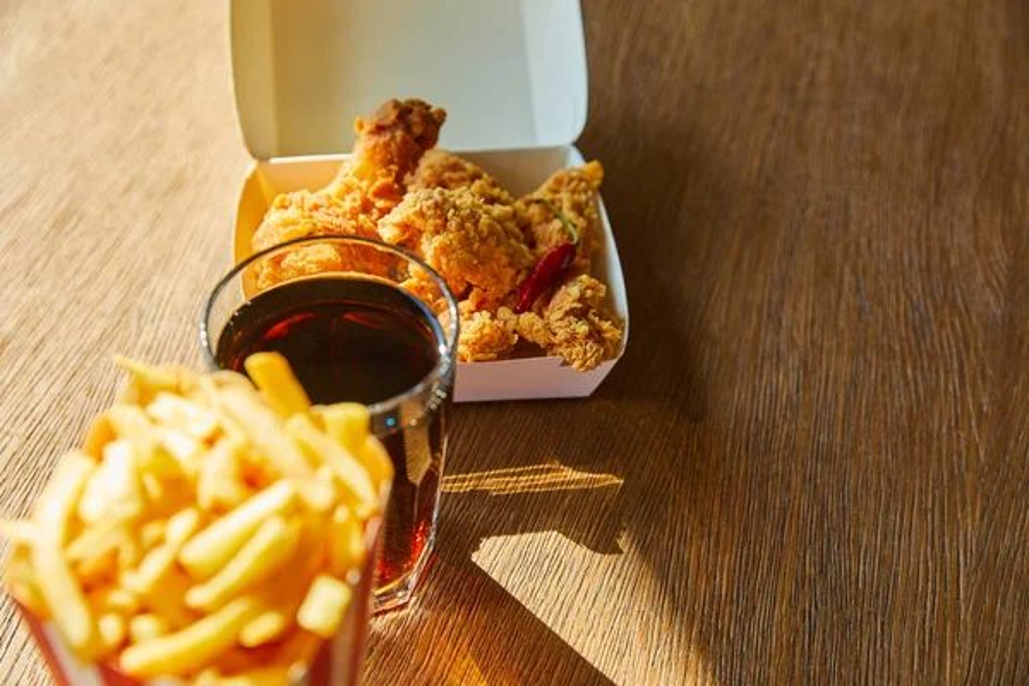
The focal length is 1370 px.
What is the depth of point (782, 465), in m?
0.478
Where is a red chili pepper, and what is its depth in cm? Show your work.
Position in the image: (547, 266)
Endpoints: (520, 312), (568, 222)
Size in pixels = √((568 − 520)² + (312 − 222)²) = 102 px
Actual size ≈ 3.7 cm
Depth = focal length × actual size / size in pixels = 1370 × 3.7 / 102 = 49.7 cm
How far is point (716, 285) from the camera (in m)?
0.535
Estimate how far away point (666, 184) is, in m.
0.577
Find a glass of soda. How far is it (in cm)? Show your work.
Position in the image: (359, 361)
Endpoints: (294, 240), (431, 549)
Size in pixels = √((431 − 294)² + (549 − 240)²) = 338 px
Actual size ≈ 9.9 cm
Depth = focal length × actual size / size in pixels = 1370 × 9.9 / 338 = 40.1 cm
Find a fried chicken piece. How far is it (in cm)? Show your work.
Position in the image: (352, 194)
Endpoints: (264, 285), (433, 108)
Size in pixels = √((433 − 264)² + (285 − 108)²) = 245 px
Actual size ≈ 9.0 cm
Depth = focal length × actual size / size in pixels = 1370 × 9.0 / 245 = 50.3 cm
